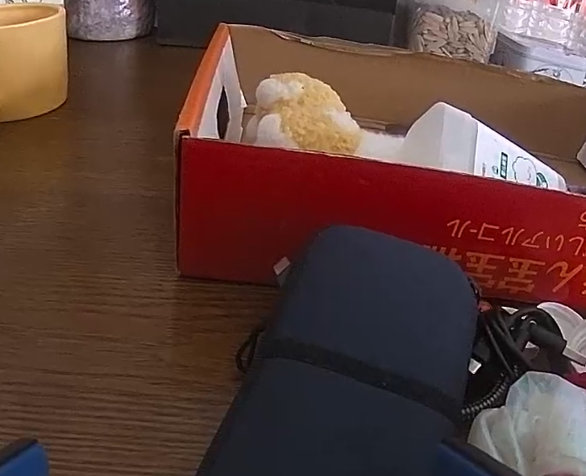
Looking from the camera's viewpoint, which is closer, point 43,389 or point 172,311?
point 43,389

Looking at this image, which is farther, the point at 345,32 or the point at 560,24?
the point at 560,24

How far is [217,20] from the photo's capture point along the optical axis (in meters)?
0.624

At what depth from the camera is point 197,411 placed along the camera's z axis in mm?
212

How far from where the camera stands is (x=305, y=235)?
0.262 meters

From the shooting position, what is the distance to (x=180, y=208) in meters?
0.256

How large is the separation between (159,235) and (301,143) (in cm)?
8.7

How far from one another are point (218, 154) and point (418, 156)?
0.342ft

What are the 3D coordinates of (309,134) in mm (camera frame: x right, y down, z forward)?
(9, -52, 303)

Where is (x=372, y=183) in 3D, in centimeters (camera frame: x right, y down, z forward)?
(3.3, -2.3, 24.7)

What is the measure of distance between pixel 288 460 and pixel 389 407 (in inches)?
1.38

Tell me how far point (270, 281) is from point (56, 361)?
10.4 centimetres

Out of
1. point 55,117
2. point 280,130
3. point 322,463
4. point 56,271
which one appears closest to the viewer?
point 322,463

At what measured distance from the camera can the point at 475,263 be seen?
272 millimetres

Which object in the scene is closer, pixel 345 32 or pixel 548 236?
pixel 548 236

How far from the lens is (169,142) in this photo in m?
0.411

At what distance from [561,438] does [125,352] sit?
16.6 centimetres

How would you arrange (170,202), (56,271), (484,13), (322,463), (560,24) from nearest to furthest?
(322,463), (56,271), (170,202), (484,13), (560,24)

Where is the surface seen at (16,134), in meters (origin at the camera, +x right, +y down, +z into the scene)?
(-0.198, -0.079, 0.401)

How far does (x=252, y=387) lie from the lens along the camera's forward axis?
0.588ft

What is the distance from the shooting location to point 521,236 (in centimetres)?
26.2

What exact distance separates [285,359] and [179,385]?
0.194ft

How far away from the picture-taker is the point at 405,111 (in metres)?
0.469
